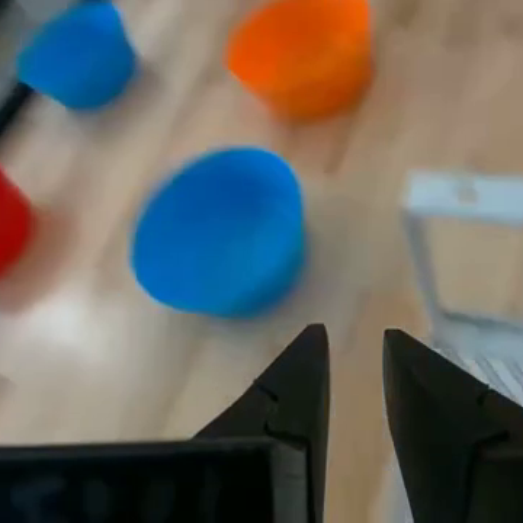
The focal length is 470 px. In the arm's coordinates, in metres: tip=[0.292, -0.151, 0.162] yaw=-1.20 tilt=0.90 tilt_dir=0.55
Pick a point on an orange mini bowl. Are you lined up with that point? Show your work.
Orange mini bowl: at (310, 80)
Where the gripper would land if it went straight down: (403, 456)
Offset right in the picture ≈ -0.042 m
Offset up in the picture ≈ 0.251 m
Picture right, in the arm's axes = (cos(yaw), sin(yaw)) = (cos(-1.20), sin(-1.20)) = (0.362, -0.932)
Picture up, in the arm's axes = (-sin(yaw), cos(yaw)) = (0.932, 0.362)
Move = offset right × picture right + offset up × picture up = -0.042 × (0.362, -0.932) + 0.251 × (0.932, 0.362) = (0.219, 0.130) m
New position = tip + move = (0.292, -0.151) + (0.219, 0.130) = (0.511, -0.021) m
Length of the move = √(0.219² + 0.130²) = 0.255 m
Lined up (within 0.02 m)? 0.255 ≥ 0.02, so no
